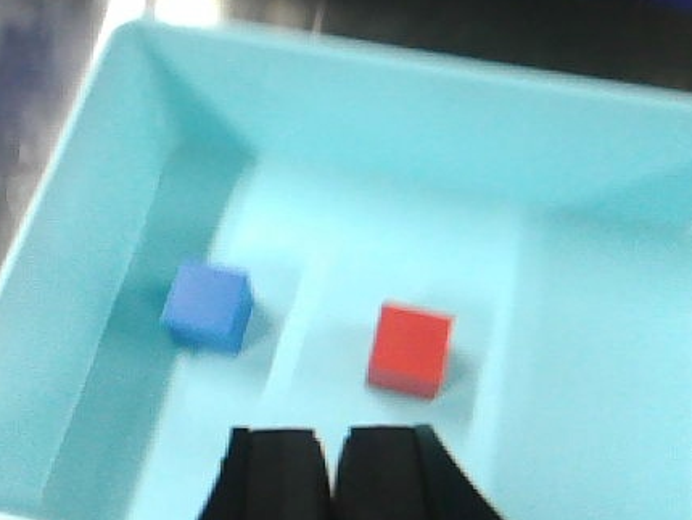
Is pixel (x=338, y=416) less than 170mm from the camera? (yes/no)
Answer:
no
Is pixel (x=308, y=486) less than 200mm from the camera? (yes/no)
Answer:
yes
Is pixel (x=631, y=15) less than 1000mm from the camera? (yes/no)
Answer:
yes
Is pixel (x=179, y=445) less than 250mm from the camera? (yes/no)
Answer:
no
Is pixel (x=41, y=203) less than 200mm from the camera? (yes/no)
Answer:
no
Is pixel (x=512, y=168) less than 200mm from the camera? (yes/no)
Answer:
no
